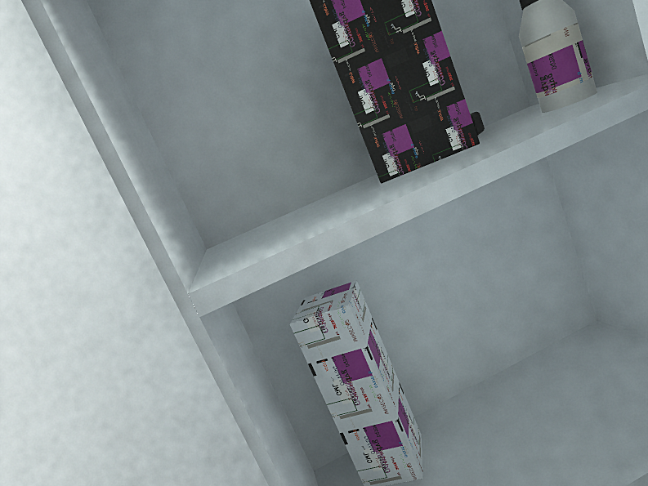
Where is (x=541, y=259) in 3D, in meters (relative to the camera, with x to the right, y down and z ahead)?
(0.282, 0.021, 0.580)

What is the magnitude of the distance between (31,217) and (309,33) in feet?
1.226

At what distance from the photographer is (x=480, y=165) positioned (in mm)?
314

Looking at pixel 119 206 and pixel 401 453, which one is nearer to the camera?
pixel 119 206

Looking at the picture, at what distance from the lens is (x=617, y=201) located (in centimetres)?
48.9

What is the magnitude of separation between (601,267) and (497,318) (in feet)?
0.462

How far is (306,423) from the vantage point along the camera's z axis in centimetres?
54.1

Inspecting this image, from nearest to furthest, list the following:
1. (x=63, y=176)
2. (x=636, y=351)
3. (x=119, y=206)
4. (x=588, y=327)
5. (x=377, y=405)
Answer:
(x=63, y=176) → (x=119, y=206) → (x=377, y=405) → (x=636, y=351) → (x=588, y=327)

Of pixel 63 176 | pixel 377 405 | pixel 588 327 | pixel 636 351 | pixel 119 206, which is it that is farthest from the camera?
pixel 588 327

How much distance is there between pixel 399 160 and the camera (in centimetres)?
41.4

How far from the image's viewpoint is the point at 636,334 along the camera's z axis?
548 millimetres

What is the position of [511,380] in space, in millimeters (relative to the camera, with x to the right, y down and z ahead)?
(236, 173, 562)

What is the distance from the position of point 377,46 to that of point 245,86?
0.523 ft

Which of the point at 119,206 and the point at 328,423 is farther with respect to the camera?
the point at 328,423

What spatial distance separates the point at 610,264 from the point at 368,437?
0.356 metres

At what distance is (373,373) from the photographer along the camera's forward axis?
1.462ft

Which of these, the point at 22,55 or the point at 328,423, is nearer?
the point at 22,55

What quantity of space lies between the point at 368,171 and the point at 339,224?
0.762 ft

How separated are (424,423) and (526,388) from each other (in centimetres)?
13.0

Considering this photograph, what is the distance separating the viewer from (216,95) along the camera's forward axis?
47.6 centimetres

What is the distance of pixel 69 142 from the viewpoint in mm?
244

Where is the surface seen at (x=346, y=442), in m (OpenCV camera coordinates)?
(0.024, 0.211, 0.474)

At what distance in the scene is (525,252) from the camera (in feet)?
1.883
